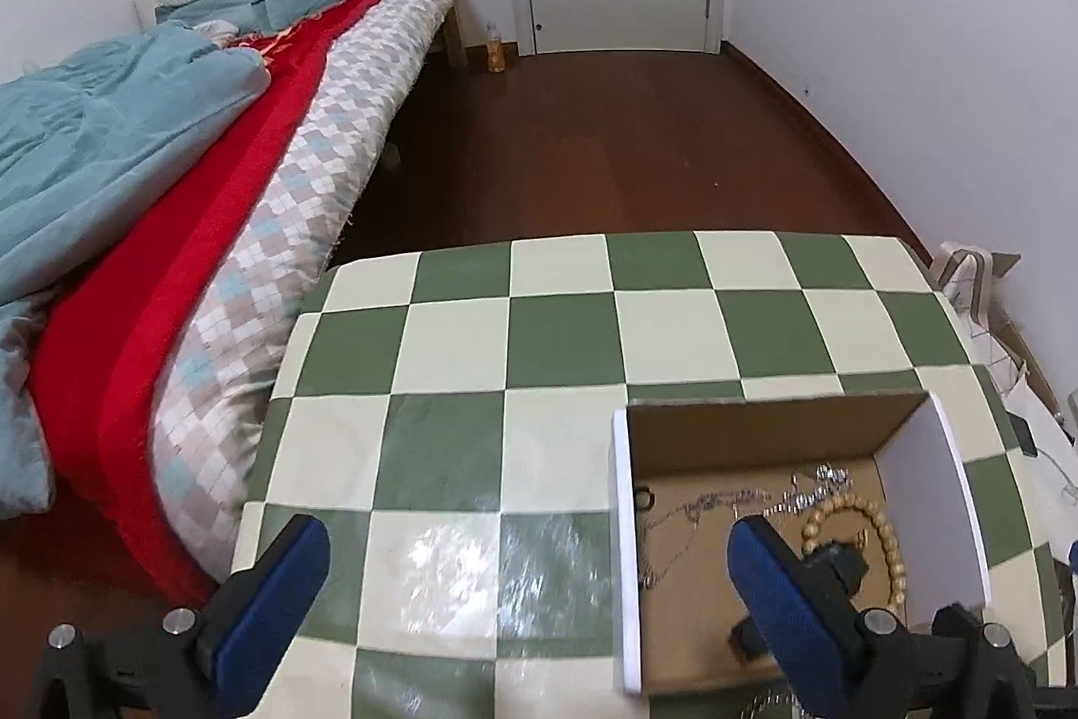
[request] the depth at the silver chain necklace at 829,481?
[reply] approximately 24.3 cm
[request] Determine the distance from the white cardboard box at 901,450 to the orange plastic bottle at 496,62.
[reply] approximately 205.8 cm
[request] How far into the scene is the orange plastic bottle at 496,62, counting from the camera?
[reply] approximately 172.9 cm
